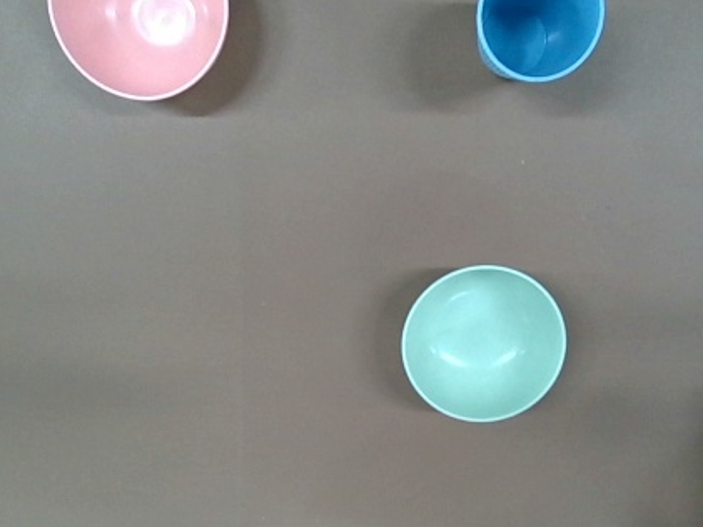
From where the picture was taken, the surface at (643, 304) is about 56.4 centimetres away.
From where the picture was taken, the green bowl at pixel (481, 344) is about 57.2 centimetres away.
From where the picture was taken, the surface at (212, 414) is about 61.0 centimetres away.
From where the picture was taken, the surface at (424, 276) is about 57.5 centimetres away.
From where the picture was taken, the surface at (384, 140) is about 55.7 centimetres away.
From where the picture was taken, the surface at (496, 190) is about 55.8 centimetres away.
